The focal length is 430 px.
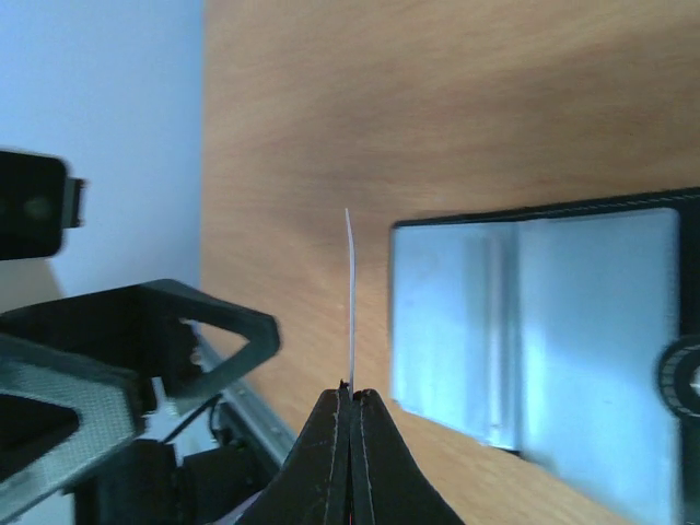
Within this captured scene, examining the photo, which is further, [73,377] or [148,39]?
[148,39]

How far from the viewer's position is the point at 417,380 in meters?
0.219

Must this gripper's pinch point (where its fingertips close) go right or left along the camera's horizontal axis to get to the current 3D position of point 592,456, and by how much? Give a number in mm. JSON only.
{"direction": "right", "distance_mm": 82}

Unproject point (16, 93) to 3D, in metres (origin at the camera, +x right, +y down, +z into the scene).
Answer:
(-0.407, -0.205, 0.525)

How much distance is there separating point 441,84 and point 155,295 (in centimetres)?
17.2

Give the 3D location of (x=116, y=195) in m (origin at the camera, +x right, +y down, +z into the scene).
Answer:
(-0.323, -0.090, 0.599)

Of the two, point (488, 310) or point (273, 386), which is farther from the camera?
point (273, 386)

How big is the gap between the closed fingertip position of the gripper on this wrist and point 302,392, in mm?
270

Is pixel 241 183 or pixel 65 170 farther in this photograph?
pixel 241 183

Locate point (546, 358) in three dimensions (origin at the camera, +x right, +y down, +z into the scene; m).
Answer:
(0.075, 0.037, 0.160)

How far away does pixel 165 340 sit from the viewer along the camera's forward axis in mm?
199

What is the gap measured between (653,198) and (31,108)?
2.157 feet

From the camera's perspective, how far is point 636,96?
14.1cm

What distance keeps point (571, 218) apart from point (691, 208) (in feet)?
0.113

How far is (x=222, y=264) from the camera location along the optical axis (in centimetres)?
52.1

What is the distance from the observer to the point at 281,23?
0.365m

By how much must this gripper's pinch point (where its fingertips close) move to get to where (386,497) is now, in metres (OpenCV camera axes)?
(0.004, -0.004, -0.041)

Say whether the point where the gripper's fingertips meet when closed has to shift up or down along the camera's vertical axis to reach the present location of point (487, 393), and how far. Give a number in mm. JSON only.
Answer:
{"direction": "down", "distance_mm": 24}

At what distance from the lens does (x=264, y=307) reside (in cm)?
41.5

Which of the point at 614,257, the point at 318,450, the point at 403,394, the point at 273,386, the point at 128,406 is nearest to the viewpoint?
the point at 318,450

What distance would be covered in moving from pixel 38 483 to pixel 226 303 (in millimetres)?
93

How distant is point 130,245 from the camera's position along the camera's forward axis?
2.033ft

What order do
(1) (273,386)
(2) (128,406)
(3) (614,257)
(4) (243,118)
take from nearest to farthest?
(2) (128,406) < (3) (614,257) < (1) (273,386) < (4) (243,118)

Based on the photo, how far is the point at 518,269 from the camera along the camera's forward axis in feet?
0.559

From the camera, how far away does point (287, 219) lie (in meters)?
0.366

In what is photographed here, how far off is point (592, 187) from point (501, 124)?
50 millimetres

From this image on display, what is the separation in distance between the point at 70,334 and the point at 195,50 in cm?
57.4
